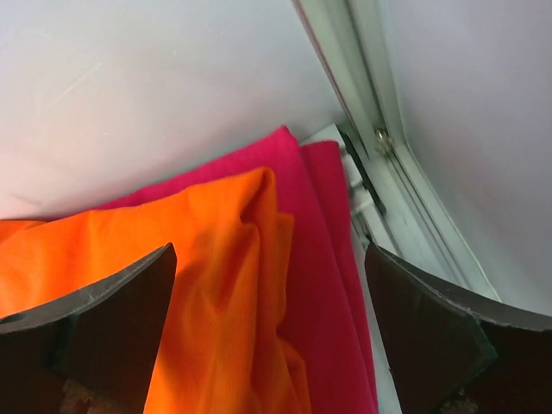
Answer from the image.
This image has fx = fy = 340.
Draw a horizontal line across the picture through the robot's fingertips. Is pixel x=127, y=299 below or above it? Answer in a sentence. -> In the picture, pixel x=127, y=299 is below the robot's fingertips.
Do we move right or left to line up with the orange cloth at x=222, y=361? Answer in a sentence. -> Measured against the claw, the orange cloth at x=222, y=361 lies left.
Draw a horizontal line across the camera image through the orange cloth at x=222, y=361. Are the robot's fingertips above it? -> Yes.
